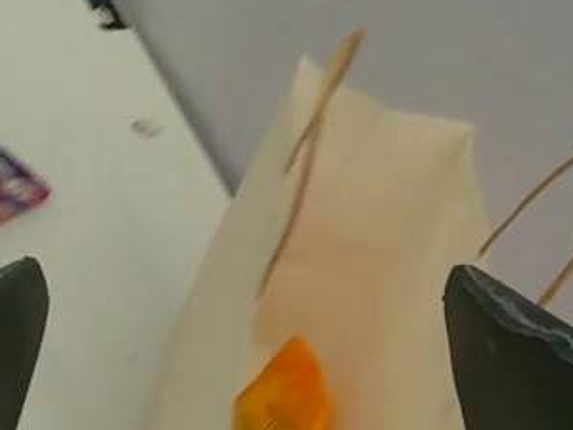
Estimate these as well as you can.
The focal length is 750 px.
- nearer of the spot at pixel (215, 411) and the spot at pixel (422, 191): the spot at pixel (215, 411)
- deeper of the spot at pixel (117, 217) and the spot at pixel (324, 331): the spot at pixel (117, 217)
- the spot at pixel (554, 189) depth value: 49.3 cm
